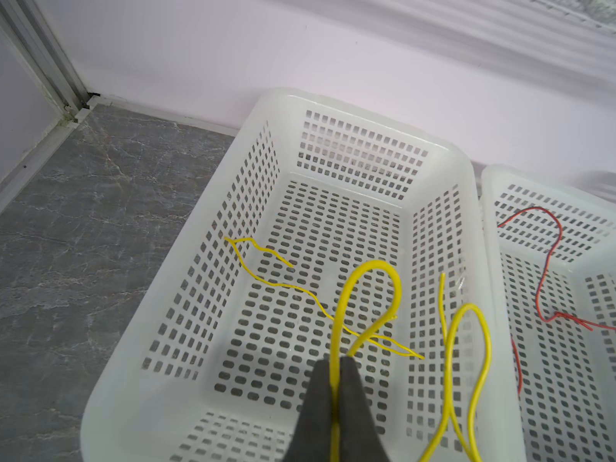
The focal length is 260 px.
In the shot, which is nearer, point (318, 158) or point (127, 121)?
point (318, 158)

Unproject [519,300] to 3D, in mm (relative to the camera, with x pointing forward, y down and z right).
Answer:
(334, 90, 291)

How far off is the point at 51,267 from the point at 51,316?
0.161 ft

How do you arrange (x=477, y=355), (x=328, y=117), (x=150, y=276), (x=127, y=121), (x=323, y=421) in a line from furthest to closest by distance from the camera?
(x=127, y=121) > (x=328, y=117) > (x=150, y=276) > (x=477, y=355) > (x=323, y=421)

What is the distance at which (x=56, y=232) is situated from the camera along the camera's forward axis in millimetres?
307

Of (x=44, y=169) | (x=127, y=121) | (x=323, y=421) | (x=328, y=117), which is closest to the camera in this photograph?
(x=323, y=421)

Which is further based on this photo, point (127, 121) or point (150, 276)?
point (127, 121)

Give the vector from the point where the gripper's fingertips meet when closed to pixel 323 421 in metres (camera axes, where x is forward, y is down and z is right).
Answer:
(-0.028, -0.004, -0.003)

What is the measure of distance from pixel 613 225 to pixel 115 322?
603 mm

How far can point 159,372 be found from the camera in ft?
0.64

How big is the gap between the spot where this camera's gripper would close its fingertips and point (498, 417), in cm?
17.1

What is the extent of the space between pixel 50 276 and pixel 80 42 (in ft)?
0.96

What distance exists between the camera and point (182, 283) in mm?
212

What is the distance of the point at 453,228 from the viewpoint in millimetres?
276

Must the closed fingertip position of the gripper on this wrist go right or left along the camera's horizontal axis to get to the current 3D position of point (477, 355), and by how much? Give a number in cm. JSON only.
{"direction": "right", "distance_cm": 13.1}

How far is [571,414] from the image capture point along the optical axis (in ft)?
0.90

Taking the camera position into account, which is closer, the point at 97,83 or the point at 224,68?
the point at 224,68

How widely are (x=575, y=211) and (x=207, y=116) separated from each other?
0.55m

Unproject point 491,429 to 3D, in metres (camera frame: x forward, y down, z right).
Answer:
(0.174, 0.131, 0.129)

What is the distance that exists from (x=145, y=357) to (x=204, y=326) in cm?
6.4

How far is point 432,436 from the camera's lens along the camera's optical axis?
0.21 m

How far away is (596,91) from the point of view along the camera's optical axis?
30.8 cm

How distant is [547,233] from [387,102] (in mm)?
290

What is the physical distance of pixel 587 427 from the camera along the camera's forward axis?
0.27 m

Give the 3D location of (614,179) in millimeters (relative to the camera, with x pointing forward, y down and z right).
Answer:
(404, -83, 532)

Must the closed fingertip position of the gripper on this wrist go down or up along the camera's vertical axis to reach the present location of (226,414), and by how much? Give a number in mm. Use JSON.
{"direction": "down", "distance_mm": 100}

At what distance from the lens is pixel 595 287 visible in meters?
0.34
